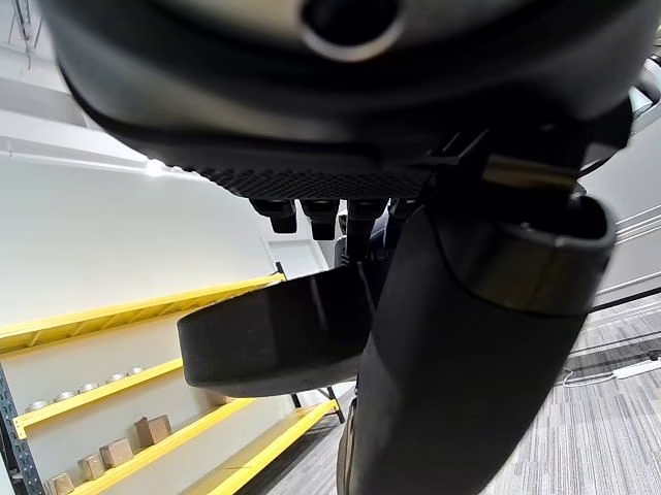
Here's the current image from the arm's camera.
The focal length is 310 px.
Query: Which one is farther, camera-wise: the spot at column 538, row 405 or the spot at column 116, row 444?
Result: spot at column 116, row 444
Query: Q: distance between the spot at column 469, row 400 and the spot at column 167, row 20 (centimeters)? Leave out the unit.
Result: 8.3
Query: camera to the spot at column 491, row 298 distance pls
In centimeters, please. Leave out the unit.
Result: 5.5
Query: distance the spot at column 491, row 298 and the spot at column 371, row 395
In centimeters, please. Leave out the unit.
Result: 4.3
